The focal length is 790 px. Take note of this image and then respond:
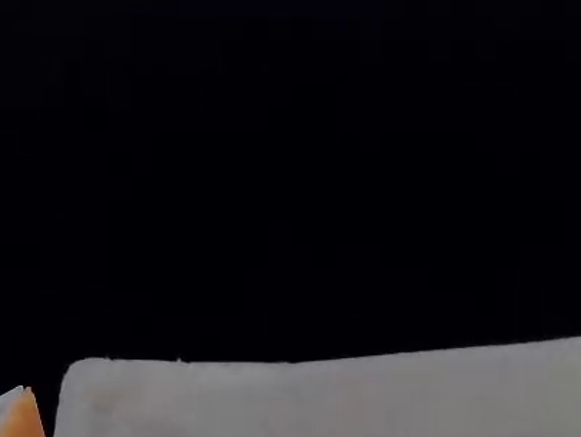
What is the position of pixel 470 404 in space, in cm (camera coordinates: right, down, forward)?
(7.5, 7.7, 31.7)

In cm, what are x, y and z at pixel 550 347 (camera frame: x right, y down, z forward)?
(11.7, 5.8, 33.9)

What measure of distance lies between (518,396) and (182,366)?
144 millimetres

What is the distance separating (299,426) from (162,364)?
63 mm

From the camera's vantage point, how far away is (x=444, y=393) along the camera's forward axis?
32.1 cm

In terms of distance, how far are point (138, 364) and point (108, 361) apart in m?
0.013

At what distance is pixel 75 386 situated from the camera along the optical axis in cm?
31.2

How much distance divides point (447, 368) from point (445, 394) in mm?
13

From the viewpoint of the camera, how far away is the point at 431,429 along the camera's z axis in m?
0.309

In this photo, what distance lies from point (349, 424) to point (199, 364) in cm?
6.7

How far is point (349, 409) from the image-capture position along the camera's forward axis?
314 mm

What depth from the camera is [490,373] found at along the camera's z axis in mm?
329

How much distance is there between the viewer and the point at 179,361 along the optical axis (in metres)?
0.325

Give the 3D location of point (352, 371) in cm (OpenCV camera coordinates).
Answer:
(2.6, 6.4, 32.6)

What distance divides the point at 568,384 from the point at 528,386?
20 millimetres

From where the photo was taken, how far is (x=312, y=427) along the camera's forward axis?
307mm

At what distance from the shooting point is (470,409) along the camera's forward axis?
316 mm

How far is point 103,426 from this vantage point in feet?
0.986
